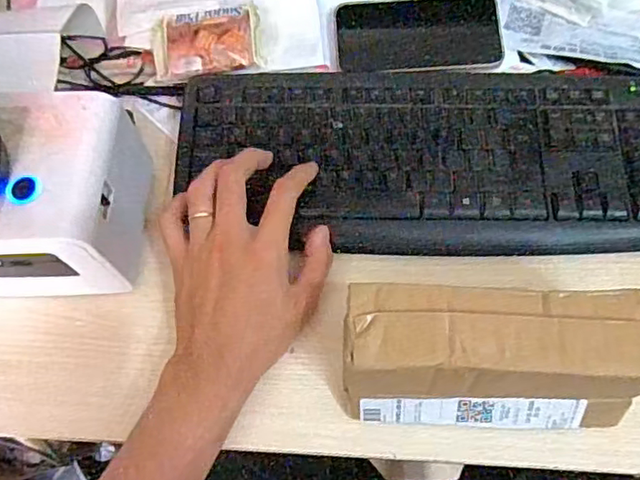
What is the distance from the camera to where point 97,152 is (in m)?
0.382

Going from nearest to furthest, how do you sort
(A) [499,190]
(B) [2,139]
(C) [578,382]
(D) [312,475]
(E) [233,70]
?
1. (C) [578,382]
2. (B) [2,139]
3. (A) [499,190]
4. (E) [233,70]
5. (D) [312,475]

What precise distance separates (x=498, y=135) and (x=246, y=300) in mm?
243

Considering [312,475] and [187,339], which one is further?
[312,475]

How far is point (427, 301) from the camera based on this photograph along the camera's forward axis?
0.343m

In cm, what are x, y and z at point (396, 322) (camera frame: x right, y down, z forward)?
(4.5, 4.9, 33.7)

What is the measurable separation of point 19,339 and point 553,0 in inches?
21.14

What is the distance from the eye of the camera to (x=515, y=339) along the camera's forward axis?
329mm

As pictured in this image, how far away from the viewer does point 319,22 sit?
0.512m

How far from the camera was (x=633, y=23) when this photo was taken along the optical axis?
19.51 inches

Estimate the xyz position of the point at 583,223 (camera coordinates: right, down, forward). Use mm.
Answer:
(204, -13, 435)

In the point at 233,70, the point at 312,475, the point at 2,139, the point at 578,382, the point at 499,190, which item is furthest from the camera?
the point at 312,475

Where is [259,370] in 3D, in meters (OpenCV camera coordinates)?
(-0.041, 0.089, 0.393)

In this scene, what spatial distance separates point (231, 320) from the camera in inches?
15.15

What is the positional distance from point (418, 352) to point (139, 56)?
384 millimetres

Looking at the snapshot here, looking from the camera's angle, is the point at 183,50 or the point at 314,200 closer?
the point at 314,200

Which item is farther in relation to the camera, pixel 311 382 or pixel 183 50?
pixel 183 50

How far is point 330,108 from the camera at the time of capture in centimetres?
47.5

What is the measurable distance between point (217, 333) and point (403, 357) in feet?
0.418

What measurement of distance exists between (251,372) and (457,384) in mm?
137

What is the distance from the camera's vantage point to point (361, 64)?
498 millimetres

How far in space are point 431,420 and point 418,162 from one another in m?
0.196

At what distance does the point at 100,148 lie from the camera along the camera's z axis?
1.258 feet
